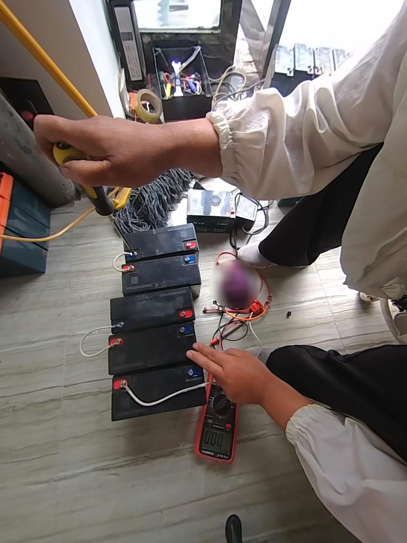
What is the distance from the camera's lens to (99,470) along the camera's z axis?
17.96 inches

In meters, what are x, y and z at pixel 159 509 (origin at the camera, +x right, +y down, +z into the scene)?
(-0.104, 0.560, 0.441)

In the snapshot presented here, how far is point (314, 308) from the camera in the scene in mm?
596

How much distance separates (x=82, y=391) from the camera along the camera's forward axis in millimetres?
503

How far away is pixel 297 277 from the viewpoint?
62.5 cm

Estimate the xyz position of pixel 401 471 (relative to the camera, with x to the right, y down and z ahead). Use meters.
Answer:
(0.196, 0.198, 0.186)

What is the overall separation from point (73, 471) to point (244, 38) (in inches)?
89.48

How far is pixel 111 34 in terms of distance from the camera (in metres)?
0.70

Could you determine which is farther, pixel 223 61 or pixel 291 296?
pixel 223 61

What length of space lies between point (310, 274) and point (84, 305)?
2.389 ft

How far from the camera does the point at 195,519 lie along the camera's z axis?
43.2 centimetres

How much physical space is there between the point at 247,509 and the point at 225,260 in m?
0.63

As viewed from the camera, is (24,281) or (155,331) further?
(24,281)

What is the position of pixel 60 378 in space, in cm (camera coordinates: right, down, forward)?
(-38.9, 29.0, 51.0)

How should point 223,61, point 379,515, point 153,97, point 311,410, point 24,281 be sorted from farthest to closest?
point 223,61
point 153,97
point 24,281
point 311,410
point 379,515

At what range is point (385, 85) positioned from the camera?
16.8 cm

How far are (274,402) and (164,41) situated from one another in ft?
4.72

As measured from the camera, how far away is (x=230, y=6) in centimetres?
107.4

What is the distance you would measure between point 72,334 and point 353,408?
2.116ft

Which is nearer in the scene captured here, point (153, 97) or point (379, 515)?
point (379, 515)

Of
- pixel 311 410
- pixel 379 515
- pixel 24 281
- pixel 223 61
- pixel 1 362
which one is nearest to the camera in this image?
pixel 379 515

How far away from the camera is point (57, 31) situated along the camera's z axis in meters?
0.54

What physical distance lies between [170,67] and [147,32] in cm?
17.6
